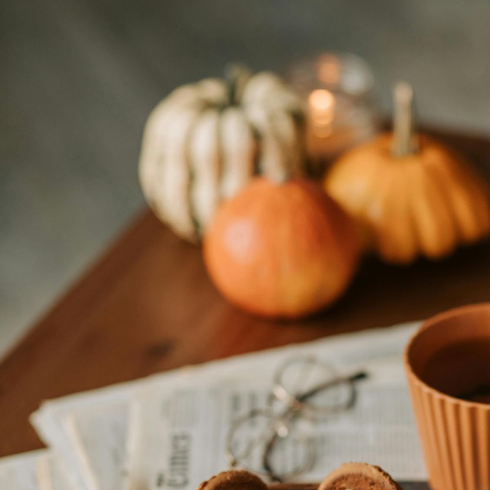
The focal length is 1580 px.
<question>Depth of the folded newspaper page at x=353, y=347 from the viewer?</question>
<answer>Roughly 34.3 in from the viewpoint.</answer>
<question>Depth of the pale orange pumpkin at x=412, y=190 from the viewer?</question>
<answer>Roughly 35.8 in from the viewpoint.</answer>
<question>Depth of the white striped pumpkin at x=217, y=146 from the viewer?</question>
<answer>Roughly 36.3 in from the viewpoint.</answer>
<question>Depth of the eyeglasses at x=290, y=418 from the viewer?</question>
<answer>Roughly 32.2 in from the viewpoint.</answer>
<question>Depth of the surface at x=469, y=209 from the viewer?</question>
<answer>Roughly 36.3 in from the viewpoint.</answer>
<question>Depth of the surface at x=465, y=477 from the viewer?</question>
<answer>Roughly 29.1 in from the viewpoint.</answer>
